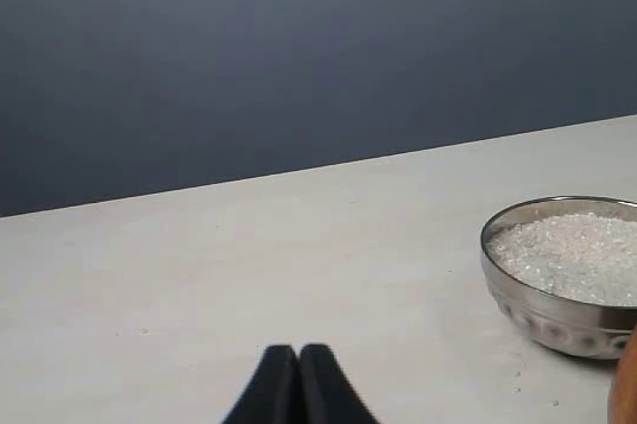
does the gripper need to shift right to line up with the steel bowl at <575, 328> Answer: yes
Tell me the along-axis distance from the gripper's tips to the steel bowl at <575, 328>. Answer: 7.7 in
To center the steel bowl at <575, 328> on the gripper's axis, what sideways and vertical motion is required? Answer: 6.3 in to the right; 3.8 in down
